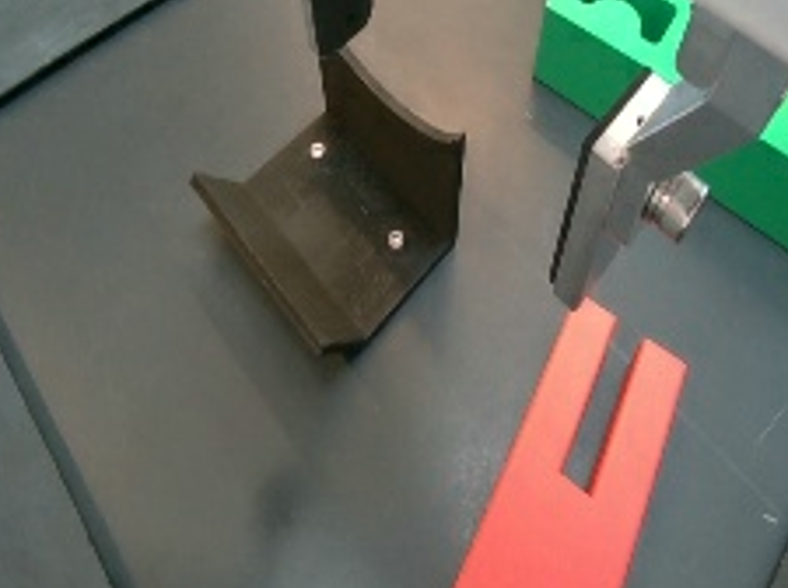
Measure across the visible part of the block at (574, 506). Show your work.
True size ≈ 6.4 cm
Edges: (501, 478), (638, 532)
Size in the image = √((638 - 501)² + (532 - 478)²) = 147 px
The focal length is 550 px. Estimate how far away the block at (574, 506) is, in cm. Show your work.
Distance = focal length × true size / size in the image = 550 × 6.4 / 147 = 23.9 cm
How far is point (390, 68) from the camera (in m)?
0.413
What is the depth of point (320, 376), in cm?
30.6
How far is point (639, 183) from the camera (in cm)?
11.3
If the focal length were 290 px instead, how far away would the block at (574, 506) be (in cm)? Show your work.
Distance = focal length × true size / size in the image = 290 × 6.4 / 147 = 12.6 cm
